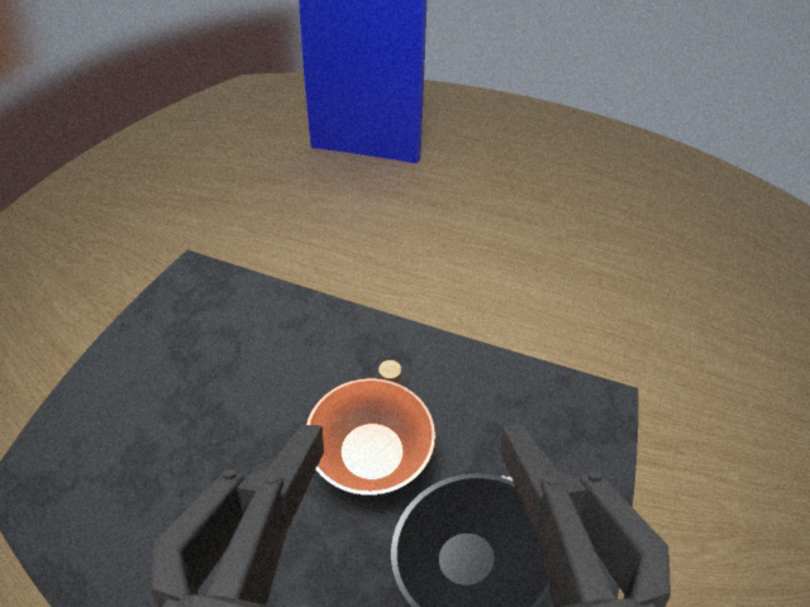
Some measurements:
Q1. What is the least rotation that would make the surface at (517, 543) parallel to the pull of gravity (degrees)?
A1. 35

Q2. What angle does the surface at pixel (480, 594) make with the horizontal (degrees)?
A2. 54

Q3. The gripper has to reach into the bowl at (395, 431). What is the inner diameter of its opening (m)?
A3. 0.113

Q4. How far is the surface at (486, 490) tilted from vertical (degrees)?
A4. 31

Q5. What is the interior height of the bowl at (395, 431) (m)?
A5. 0.044

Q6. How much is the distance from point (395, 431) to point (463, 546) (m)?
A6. 0.136

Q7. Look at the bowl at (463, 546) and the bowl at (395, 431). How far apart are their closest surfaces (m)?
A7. 0.021

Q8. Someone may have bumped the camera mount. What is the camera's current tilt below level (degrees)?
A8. 45

